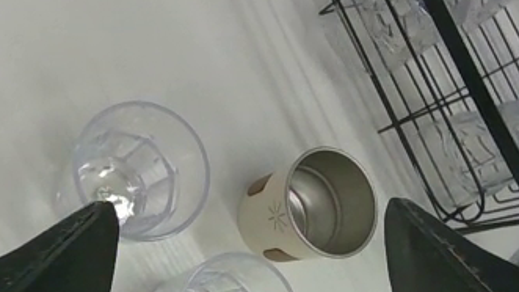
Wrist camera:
The tan cup at pixel (311, 208) is approximately 0.100 meters in width.
The photo places the tan cup at pixel (311, 208) at a depth of 0.479 meters.
